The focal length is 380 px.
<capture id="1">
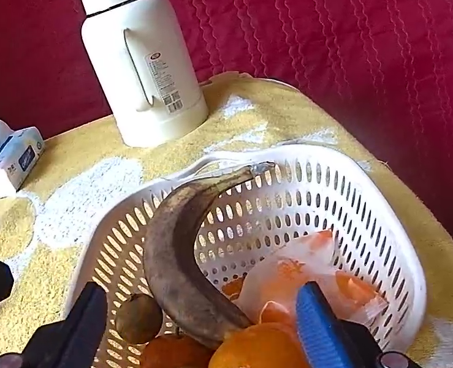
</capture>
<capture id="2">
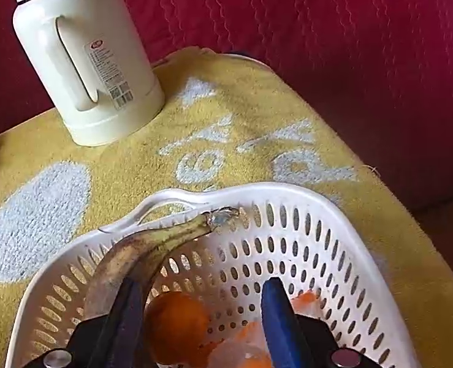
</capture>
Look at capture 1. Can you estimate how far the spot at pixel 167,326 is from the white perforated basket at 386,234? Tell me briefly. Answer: It's about 124 mm.
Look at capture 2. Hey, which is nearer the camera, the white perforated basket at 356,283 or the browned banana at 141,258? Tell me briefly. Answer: The white perforated basket, I think.
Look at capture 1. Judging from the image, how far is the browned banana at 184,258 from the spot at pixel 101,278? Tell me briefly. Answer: Around 51 mm, point to point.
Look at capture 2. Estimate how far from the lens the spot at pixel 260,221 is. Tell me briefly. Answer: It's 192 mm away.
